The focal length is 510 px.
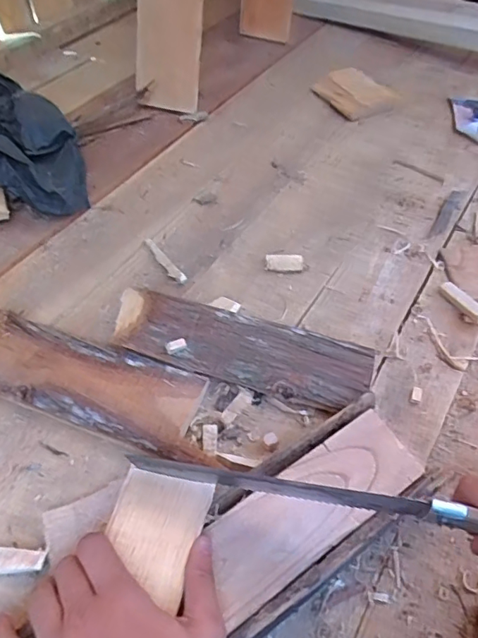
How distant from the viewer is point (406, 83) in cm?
86.6

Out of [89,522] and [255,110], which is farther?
[255,110]

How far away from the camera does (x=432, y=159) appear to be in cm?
70.8

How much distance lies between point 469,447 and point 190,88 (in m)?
0.63

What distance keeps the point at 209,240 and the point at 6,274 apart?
0.23 metres

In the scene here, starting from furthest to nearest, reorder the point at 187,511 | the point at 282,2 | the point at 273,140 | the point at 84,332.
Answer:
the point at 282,2, the point at 273,140, the point at 84,332, the point at 187,511

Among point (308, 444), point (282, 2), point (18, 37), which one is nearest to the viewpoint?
point (308, 444)

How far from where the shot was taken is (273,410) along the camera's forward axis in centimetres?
45.9

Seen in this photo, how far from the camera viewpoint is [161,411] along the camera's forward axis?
1.429 feet

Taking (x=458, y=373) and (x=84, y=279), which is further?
(x=84, y=279)

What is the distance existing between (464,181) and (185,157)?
376mm

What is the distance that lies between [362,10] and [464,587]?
0.98 meters

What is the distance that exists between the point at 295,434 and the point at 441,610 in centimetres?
16.6

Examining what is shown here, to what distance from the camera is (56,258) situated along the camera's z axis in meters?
0.58

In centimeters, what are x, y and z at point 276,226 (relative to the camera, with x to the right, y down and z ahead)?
(4.5, -11.3, 61.9)

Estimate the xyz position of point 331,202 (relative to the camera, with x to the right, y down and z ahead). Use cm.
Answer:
(11.8, -14.9, 65.0)

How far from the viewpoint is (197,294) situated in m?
0.55

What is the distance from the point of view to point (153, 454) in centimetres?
41.7

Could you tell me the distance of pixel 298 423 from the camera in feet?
1.48

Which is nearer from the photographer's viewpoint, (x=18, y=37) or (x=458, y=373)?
(x=458, y=373)

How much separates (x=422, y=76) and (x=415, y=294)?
1.716ft

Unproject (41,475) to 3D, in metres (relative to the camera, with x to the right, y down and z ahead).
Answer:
(-0.165, 0.131, 0.423)

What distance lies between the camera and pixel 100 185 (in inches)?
26.51
